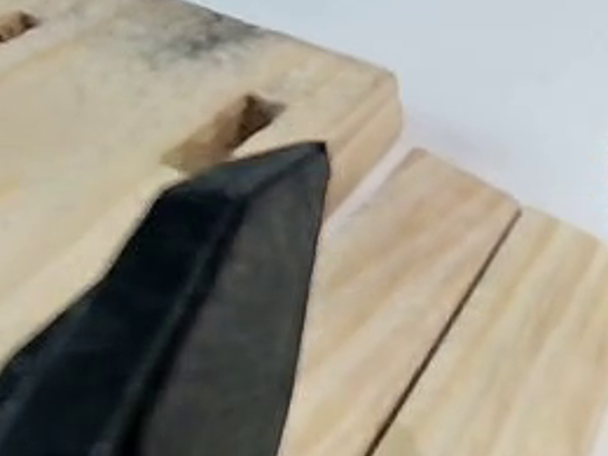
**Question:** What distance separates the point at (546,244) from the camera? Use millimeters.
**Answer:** 172 millimeters.

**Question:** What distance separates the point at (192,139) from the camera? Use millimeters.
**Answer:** 195 millimeters.

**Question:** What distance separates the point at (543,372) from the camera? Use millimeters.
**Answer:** 147 millimeters.

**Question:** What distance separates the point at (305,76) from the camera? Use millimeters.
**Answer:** 213 millimeters.

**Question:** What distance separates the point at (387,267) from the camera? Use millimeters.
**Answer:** 169 millimeters.

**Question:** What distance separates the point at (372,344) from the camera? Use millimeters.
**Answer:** 154 millimeters.

